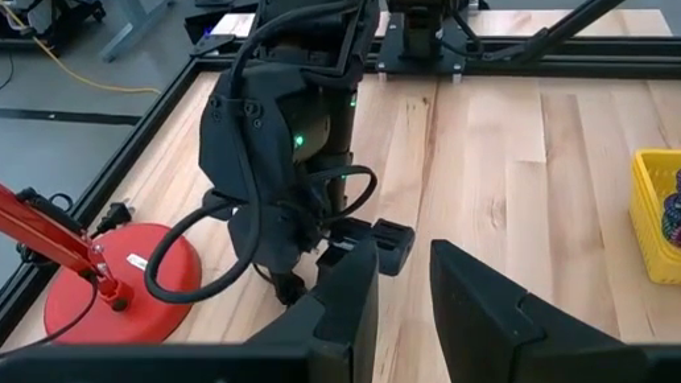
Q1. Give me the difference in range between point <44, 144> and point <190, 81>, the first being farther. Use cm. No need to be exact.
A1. 145 cm

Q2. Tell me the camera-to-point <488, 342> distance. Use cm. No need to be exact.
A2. 7 cm

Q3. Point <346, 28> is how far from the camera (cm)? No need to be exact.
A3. 28 cm

